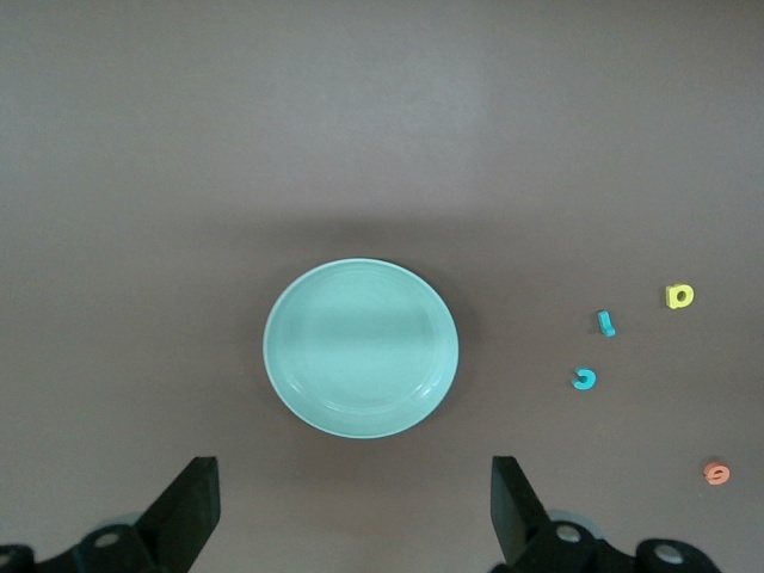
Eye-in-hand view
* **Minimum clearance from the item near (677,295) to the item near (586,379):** 102 millimeters
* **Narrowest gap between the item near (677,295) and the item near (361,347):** 222 millimeters
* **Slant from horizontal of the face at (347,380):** 1°
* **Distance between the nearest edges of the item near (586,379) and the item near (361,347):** 135 millimeters
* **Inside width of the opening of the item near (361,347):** 186 millimeters
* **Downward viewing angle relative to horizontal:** 75°
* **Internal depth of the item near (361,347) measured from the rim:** 19 millimeters
